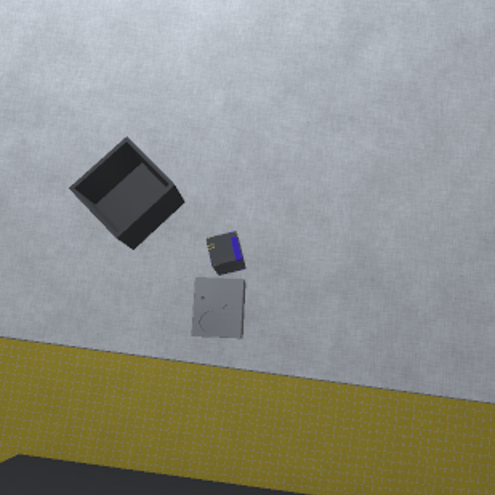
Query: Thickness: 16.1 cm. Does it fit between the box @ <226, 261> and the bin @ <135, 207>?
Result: No
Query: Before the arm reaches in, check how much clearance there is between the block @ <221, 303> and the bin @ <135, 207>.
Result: 10.1 cm
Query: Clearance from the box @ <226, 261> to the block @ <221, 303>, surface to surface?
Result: 0.9 cm
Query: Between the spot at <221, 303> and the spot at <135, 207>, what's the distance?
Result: 20.4 cm
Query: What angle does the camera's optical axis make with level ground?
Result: 80 deg
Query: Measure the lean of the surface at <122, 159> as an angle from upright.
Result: 0 deg
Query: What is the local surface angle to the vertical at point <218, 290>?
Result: 90 deg
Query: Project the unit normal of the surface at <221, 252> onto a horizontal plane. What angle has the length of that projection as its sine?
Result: 0 deg
